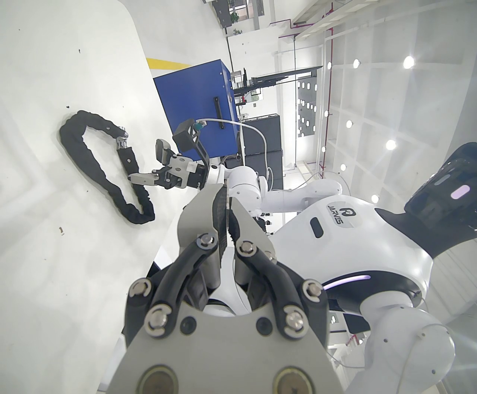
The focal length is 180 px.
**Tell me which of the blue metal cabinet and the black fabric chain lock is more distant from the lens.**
the blue metal cabinet

